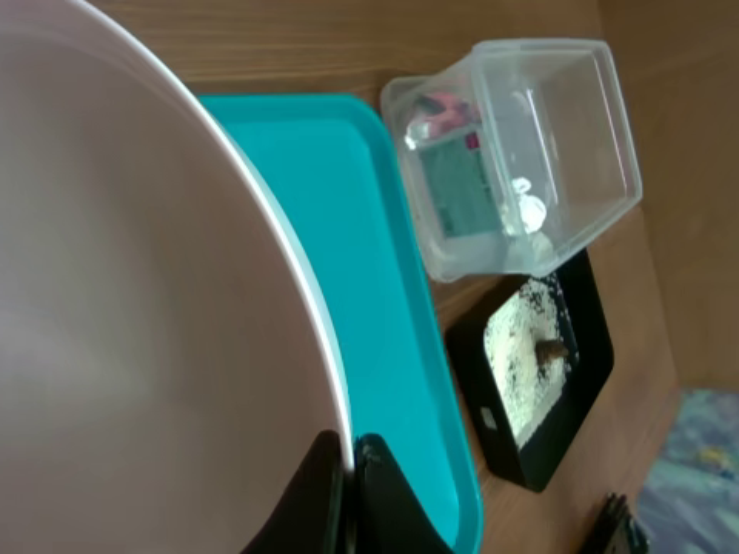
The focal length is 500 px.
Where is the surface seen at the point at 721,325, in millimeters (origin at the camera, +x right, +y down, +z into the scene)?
(637, 88, 924)

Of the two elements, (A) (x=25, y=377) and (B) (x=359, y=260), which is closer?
(A) (x=25, y=377)

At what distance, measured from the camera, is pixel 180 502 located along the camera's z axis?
133 millimetres

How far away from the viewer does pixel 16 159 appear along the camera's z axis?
0.118m

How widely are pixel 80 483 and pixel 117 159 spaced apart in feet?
0.308

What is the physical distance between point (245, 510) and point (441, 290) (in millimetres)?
366

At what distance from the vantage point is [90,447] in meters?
0.138

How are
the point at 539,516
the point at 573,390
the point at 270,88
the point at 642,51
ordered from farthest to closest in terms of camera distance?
1. the point at 642,51
2. the point at 573,390
3. the point at 539,516
4. the point at 270,88

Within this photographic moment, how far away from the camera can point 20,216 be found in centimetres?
12.4

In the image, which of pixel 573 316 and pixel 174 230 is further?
pixel 573 316

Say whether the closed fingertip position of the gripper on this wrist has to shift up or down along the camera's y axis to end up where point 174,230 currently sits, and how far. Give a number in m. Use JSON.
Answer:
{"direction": "up", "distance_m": 0.045}

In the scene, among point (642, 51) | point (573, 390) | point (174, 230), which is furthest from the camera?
point (642, 51)

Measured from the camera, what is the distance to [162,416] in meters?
0.133

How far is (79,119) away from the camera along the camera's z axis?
0.111 meters

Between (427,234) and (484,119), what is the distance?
0.122m

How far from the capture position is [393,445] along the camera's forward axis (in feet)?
1.322

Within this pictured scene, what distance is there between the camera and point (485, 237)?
405 mm

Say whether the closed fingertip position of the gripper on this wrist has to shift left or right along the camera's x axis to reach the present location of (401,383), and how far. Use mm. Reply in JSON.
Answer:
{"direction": "right", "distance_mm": 31}

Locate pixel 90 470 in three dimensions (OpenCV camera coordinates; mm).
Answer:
(-80, 55, 139)

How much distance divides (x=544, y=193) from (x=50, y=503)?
0.612 metres

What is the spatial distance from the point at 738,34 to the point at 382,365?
0.799 metres

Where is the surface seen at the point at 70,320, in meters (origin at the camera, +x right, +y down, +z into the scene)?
(-0.081, 0.012, 0.131)

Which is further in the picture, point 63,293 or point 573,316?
point 573,316

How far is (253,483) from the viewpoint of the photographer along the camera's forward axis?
0.125 metres

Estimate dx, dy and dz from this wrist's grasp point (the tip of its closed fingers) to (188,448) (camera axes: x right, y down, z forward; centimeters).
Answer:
(-4.4, 1.2, 3.7)

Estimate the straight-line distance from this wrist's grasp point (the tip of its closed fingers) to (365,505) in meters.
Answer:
0.029

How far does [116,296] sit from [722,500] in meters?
1.259
